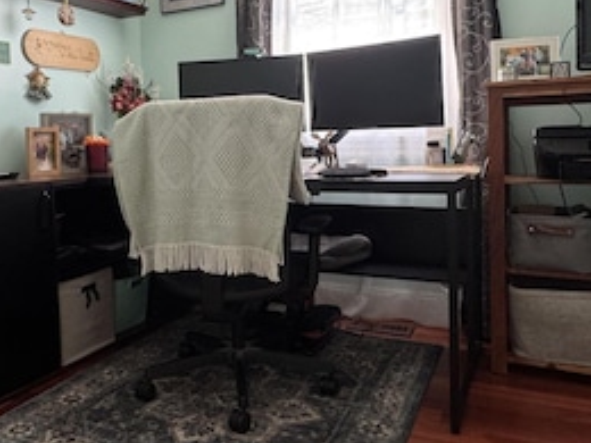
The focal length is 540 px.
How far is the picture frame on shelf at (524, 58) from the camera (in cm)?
227.1
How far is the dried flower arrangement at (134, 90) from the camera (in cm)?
283.9
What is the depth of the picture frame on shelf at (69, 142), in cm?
253.5
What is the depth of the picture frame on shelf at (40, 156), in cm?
231.1
